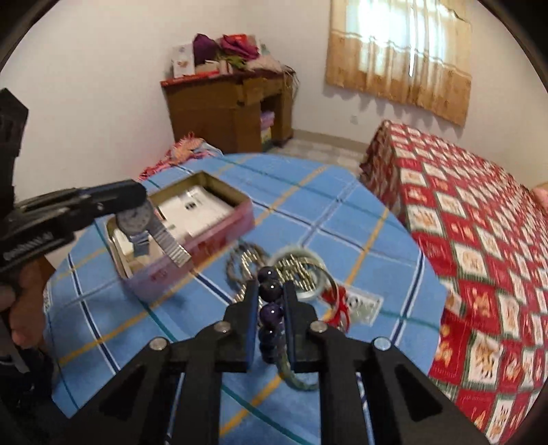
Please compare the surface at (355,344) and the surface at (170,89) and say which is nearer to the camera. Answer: The surface at (355,344).
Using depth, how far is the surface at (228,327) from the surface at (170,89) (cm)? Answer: About 154.9 centimeters.
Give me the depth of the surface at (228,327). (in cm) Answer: About 7.5 centimeters.
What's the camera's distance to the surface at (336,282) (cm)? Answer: About 23.3 centimeters.
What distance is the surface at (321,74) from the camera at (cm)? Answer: About 157.3 centimeters.
